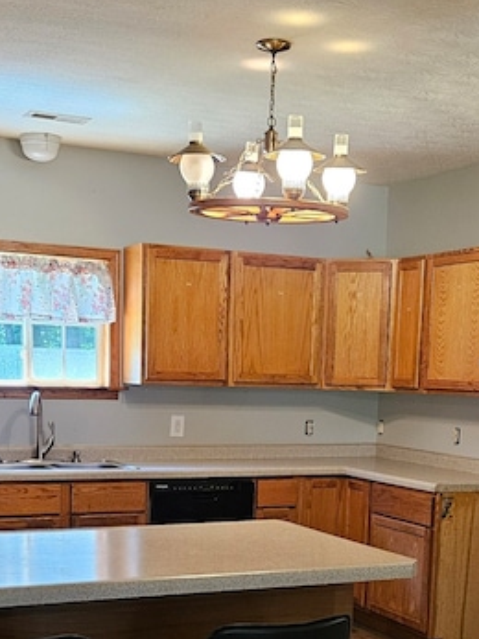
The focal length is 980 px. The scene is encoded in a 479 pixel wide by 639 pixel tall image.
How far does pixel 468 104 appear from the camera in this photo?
4395 millimetres

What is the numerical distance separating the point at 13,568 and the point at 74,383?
3.39m

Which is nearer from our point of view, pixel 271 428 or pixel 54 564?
pixel 54 564

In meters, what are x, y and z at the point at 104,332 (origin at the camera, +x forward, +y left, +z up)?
(5.83, 0.79, -0.09)

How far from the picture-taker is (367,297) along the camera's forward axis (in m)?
5.91

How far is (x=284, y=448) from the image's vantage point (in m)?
6.17

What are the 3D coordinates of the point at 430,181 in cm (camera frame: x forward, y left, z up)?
(611, -115, 80)

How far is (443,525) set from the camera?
16.0 ft

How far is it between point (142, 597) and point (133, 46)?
88.5 inches

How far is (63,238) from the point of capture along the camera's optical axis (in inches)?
225

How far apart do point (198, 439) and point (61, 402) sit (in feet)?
2.85

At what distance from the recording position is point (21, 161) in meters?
5.64

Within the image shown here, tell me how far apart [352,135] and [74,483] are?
2225 mm

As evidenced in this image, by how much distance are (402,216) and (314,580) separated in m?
4.17

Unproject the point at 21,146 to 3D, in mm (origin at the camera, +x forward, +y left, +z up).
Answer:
(5611, 1179, 906)

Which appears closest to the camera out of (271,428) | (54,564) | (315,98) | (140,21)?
(54,564)

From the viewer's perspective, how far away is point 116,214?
5847 mm

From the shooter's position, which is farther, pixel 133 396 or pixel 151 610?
pixel 133 396

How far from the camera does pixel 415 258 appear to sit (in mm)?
5692

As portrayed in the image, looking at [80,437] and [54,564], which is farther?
[80,437]

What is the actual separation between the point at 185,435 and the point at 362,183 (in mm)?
1948

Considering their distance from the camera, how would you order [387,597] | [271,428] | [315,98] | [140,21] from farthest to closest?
[271,428]
[387,597]
[315,98]
[140,21]

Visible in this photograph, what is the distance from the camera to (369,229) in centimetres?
647
